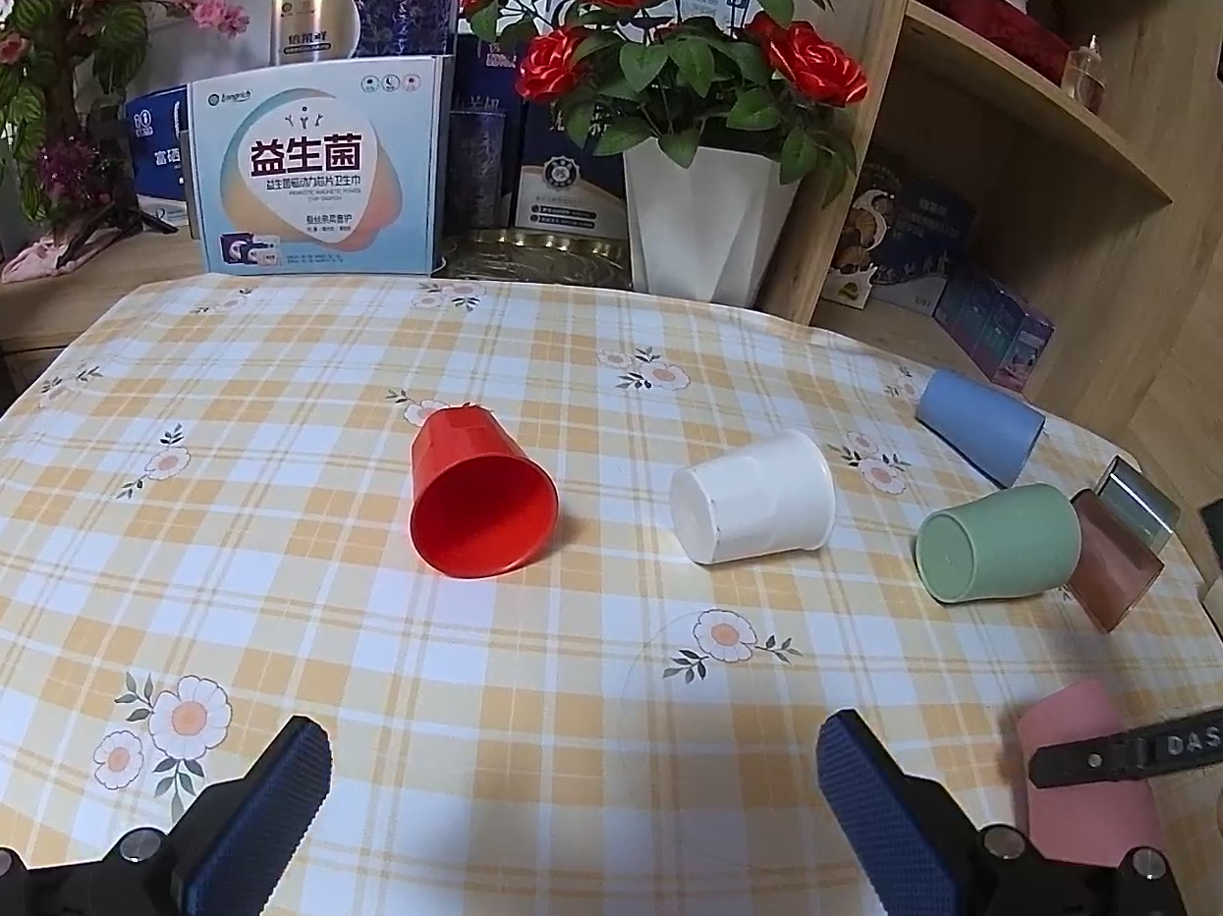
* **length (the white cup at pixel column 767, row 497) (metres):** 0.08
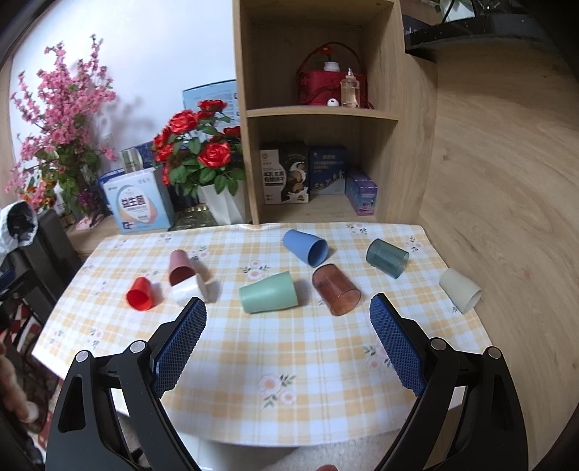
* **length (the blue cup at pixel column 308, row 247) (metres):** 0.12
